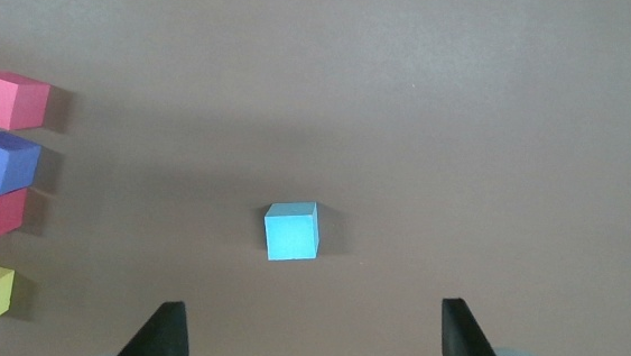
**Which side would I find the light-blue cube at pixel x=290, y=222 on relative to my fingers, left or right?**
Left.

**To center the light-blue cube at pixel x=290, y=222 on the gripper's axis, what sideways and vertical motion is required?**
2.1 inches to the left and 3.1 inches down.

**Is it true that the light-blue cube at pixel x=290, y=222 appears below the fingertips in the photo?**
No.

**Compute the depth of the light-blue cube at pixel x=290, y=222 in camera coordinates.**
21.5 inches.

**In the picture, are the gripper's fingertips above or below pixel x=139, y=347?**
Above.

